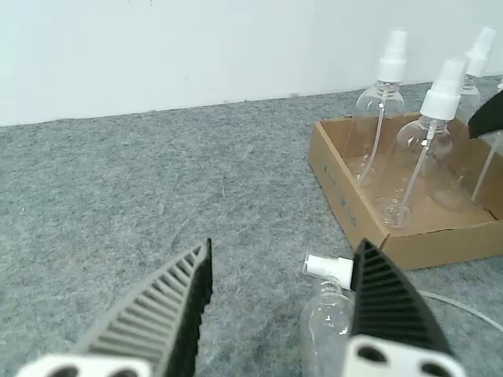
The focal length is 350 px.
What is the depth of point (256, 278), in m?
0.26
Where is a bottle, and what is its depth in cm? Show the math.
Location: (380, 105)
Endpoints: (359, 97), (400, 116)
Size in pixels = sqrt((400 - 359)**2 + (116 - 97)**2) = 45 px
Physical size ~ 3.7 cm
Distance = focal length * physical size / size in pixels = 350 * 3.7 / 45 = 28.8 cm
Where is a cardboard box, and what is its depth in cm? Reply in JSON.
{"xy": [441, 236], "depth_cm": 23.4}
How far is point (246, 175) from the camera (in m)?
0.33
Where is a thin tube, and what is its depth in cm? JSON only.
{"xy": [474, 312], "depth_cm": 23.9}
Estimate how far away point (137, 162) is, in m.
0.34
